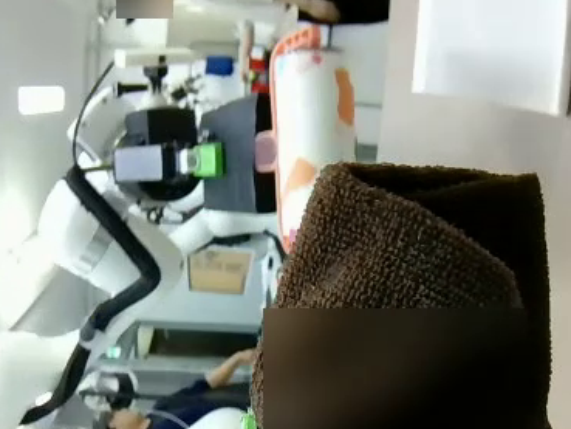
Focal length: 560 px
Operator: What is the true 3D distance from the cloth located at <420, 315> to point <293, 137>, in metres? Return JSON.
Robot: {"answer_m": 0.213}
Operator: Estimate the camera's range to the cloth located at <420, 315>. Measure in metres. Return JSON.
Robot: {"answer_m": 0.112}
Operator: Estimate how far point <554, 133> lies from point <17, 123> in the physical scene. Measure in metres. Return JSON.
Robot: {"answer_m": 3.872}
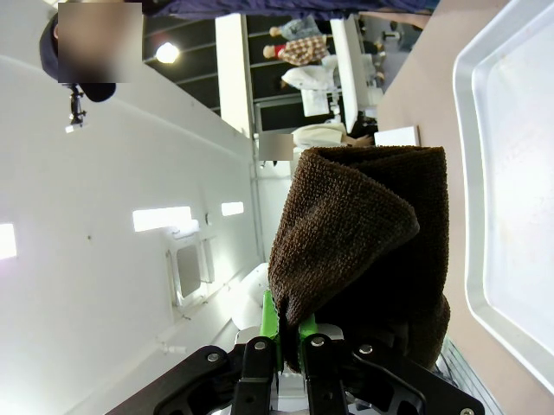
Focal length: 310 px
Operator: What is the true 3D distance from the cloth located at <363, 251> to point <175, 76>, in metres? Return JSON.
Robot: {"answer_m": 6.454}
Operator: Estimate the camera's range to the cloth located at <363, 251>. Measure in metres. Return JSON.
Robot: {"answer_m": 0.115}
Operator: Estimate how far point <305, 41> lies from point <233, 130> in the physical scene. Measure in metres. Return JSON.
Robot: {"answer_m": 1.947}
